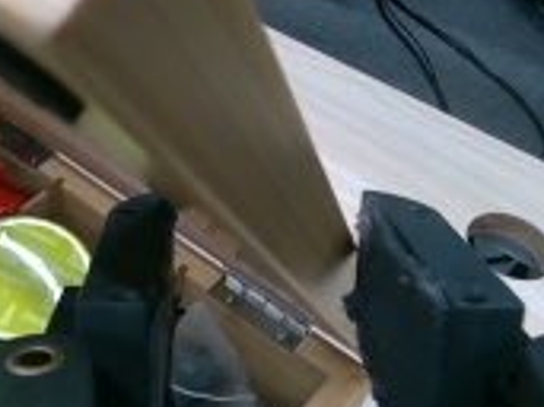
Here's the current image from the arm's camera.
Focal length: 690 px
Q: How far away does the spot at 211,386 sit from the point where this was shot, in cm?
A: roughly 23.5 cm
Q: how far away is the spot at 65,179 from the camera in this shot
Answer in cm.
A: roughly 28.8 cm
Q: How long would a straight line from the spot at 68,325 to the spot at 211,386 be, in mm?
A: roughly 167 mm
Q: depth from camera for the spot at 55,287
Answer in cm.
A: roughly 25.3 cm
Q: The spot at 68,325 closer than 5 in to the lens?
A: yes
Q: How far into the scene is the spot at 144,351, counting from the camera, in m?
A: roughly 0.073 m
